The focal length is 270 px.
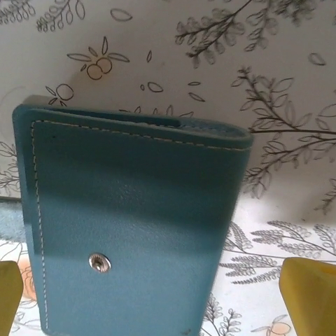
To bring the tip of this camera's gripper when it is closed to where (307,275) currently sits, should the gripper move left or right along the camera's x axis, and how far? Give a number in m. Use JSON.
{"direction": "right", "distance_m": 0.046}

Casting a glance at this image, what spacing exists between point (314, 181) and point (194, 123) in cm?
5.0

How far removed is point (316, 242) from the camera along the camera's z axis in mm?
116

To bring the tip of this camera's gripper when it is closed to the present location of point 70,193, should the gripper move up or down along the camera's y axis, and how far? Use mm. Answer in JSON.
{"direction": "up", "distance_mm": 27}

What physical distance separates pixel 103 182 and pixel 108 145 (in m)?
0.01

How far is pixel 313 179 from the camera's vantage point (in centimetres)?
10.3

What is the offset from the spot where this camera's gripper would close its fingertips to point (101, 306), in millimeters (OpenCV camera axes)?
(-21, 20, 14)

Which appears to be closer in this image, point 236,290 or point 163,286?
point 163,286

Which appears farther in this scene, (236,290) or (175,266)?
(236,290)

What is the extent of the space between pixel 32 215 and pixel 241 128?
3.08 inches

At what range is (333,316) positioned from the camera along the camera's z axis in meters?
0.07

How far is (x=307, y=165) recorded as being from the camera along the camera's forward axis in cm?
10.1

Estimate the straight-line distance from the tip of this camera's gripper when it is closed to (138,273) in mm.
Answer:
7

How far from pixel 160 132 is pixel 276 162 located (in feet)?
0.16

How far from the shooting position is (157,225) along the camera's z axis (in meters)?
0.09

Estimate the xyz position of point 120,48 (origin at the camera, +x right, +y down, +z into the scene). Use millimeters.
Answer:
(-15, -38, 85)

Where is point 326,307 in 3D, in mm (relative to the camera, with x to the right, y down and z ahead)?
(42, 37, 75)

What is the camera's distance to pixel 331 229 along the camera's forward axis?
0.11 metres

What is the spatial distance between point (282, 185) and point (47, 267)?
9.5 centimetres

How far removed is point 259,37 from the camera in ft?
0.28

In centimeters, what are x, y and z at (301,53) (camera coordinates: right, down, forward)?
(4.0, -3.5, 8.6)

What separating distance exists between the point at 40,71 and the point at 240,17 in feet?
0.21

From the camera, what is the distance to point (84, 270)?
100 mm

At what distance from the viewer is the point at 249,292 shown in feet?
0.42
